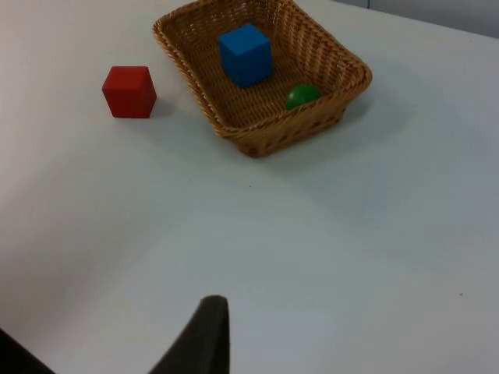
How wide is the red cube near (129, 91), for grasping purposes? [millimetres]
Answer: 69
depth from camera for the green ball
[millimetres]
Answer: 546
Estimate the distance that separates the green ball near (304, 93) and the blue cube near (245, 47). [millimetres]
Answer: 105
